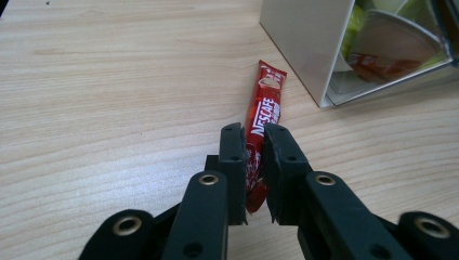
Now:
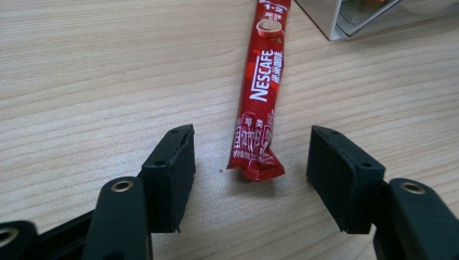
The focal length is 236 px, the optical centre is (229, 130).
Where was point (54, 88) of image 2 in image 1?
[79, 146]
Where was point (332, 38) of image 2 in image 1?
[322, 105]
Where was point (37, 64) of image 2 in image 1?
[64, 121]
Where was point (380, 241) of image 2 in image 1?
on the gripper
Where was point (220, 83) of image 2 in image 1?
hidden
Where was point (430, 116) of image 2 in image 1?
[401, 183]
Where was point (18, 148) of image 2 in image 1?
[49, 205]
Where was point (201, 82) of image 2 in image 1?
[209, 145]
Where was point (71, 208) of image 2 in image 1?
out of view
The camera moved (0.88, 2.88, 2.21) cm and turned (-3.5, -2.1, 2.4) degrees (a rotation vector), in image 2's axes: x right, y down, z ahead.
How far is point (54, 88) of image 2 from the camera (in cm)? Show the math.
Match in image 1: (79, 146)
Lens distortion: small
With the camera's turn undone = (79, 146) rotated by (3.5, 2.1, -2.4) degrees = (92, 137)
Parallax in y = 137 − 88 = 49 px
Pixels from centre = 137 − 130 = 7 px
Depth = (focal length × move down − pixels from centre × move ahead) ÷ parallax = (236 × 2.88 − 7 × 2.21) ÷ 49 = (679.68 − 15.47) ÷ 49 = 664.21 ÷ 49 = 13.6 cm
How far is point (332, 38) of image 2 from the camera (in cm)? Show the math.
Match in image 1: (322, 105)
Lens distortion: small
With the camera's turn undone = (322, 105) rotated by (3.5, 2.1, -2.4) degrees = (332, 86)
Parallax in y = 86 − 38 = 48 px
Pixels from centre = 86 − 130 = -44 px
Depth = (focal length × move down − pixels from centre × move ahead) ÷ parallax = (236 × 2.88 − (-44) × 2.21) ÷ 48 = (679.68 − (-97.24)) ÷ 48 = 776.92 ÷ 48 = 16.2 cm
